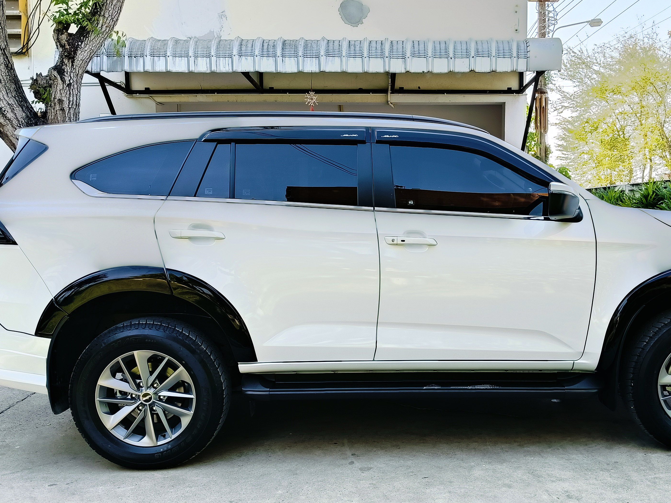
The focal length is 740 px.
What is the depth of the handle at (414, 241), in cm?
367.2
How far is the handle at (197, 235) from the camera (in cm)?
362.0
